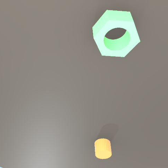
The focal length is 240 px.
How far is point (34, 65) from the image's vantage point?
22.5 cm

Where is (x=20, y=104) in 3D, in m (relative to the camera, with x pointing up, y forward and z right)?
(-0.023, 0.261, -0.070)

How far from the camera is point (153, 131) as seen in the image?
0.30m

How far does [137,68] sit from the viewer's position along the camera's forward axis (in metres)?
0.23

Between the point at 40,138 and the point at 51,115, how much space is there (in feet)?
0.16

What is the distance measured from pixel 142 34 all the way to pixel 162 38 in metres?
0.02

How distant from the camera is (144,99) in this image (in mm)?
260

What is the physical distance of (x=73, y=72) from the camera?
0.763 ft

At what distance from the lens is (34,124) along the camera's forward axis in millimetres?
285

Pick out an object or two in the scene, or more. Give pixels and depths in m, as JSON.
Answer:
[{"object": "cap", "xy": [103, 148], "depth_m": 0.295}, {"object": "nut", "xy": [120, 43], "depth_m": 0.202}]

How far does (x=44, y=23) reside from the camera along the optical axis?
0.645ft

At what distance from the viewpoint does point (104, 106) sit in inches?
10.47

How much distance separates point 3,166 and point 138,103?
0.22m

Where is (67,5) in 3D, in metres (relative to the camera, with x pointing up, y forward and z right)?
(0.062, 0.187, -0.013)

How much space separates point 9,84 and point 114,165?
0.663 ft
